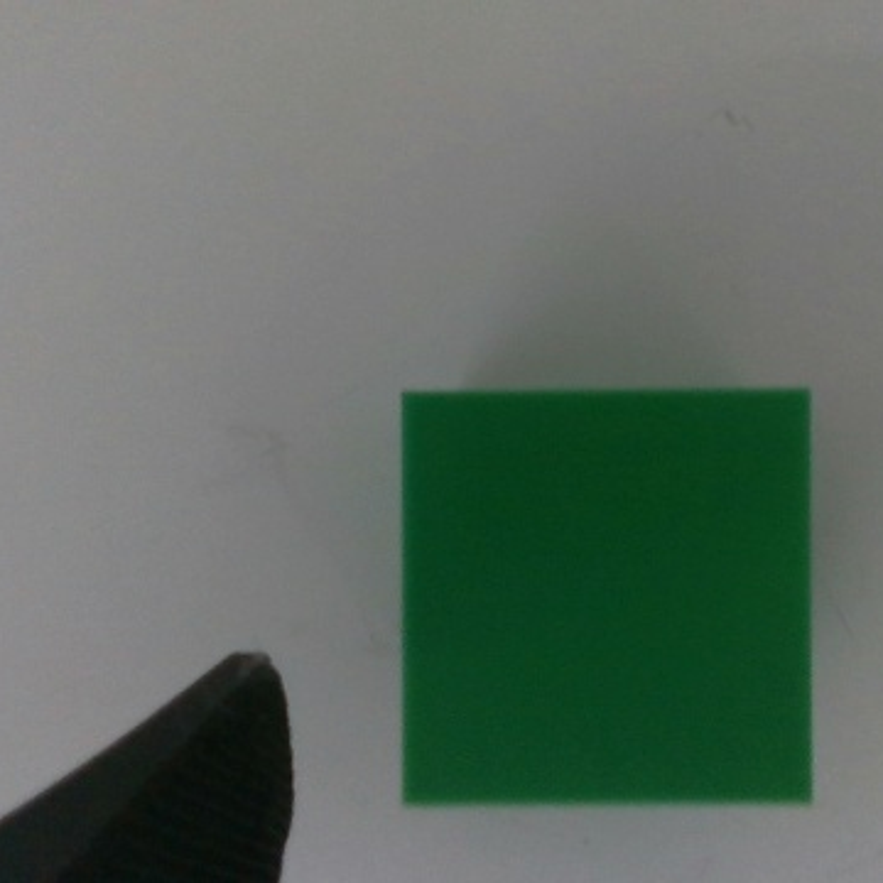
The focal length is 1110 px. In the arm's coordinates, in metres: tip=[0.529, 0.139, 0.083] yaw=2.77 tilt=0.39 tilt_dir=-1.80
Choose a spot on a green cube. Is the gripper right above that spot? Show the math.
Green cube: at (604, 506)
Where the gripper would land: (628, 700)
Gap right in the picture ≈ -0.003 m
Gap up in the picture ≈ 0.025 m
Picture right, in the arm's axes = (cos(yaw), sin(yaw)) = (cos(2.77), sin(2.77)) = (-0.932, 0.363)
Picture up, in the arm's axes = (-sin(yaw), cos(yaw)) = (-0.363, -0.932)
Move = gap right × picture right + gap up × picture up = -0.003 × (-0.932, 0.363) + 0.025 × (-0.363, -0.932) = (-0.006, -0.024) m
Goal = tip + move = (0.529, 0.139) + (-0.006, -0.024) = (0.523, 0.115) m
Distance to move = √((-0.006)² + (-0.024)²) = 0.025 m
Lined up (within 0.02 m)? 0.025 ≥ 0.02, so no
